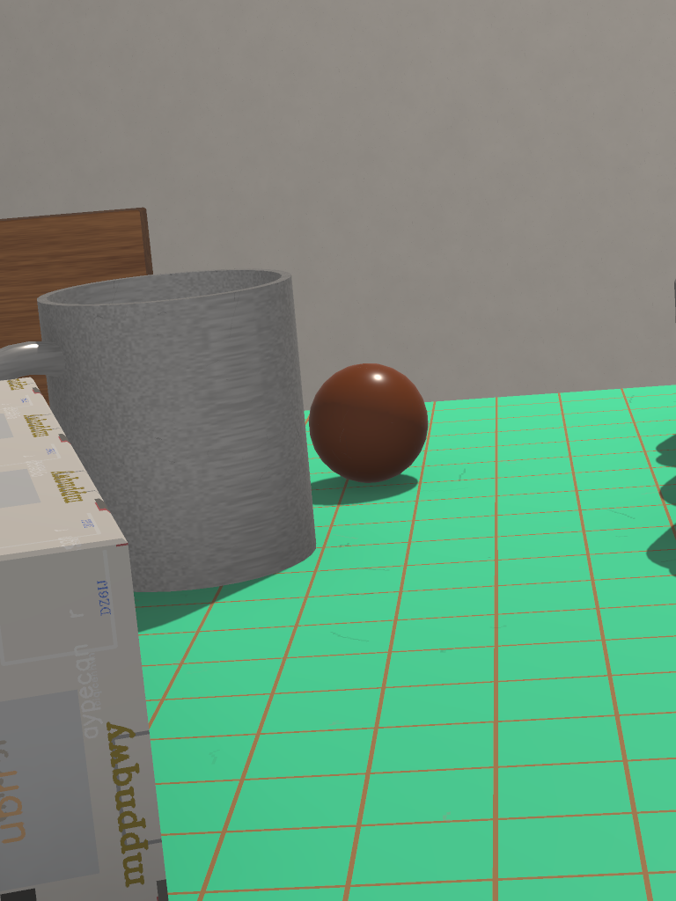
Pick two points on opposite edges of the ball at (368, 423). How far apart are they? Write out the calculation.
Actual size ~ 4.2 cm
Edges: (368, 363), (368, 482)
Size in the image = 482 - 363 = 119 px
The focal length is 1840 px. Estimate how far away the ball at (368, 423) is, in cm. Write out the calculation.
Depth = focal length * actual size / size in the image = 1840 * 4.2 / 119 = 64.9 cm
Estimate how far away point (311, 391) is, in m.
4.01
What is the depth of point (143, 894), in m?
0.33
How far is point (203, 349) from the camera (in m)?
0.53
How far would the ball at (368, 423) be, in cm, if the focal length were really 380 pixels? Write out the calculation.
Depth = focal length * actual size / size in the image = 380 * 4.2 / 119 = 13.4 cm
